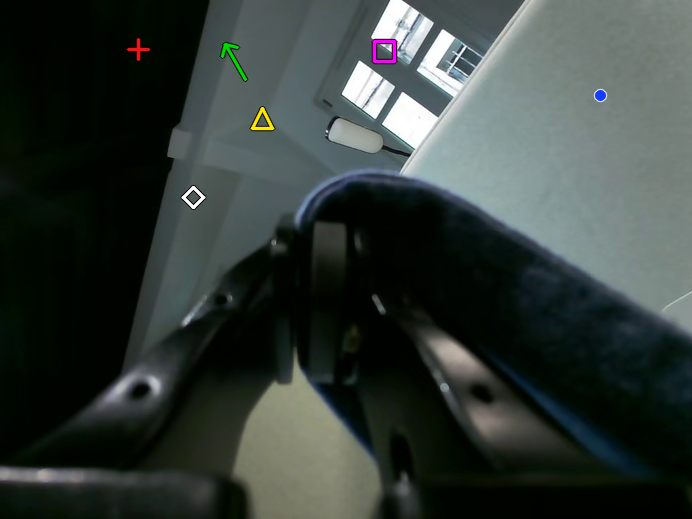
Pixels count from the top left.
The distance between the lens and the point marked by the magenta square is 2.3 m.
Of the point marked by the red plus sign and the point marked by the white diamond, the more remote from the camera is the point marked by the white diamond.
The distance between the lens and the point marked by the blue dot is 0.4 m.
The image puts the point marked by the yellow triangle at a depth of 2.5 m.
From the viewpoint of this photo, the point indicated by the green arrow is 2.1 m away.
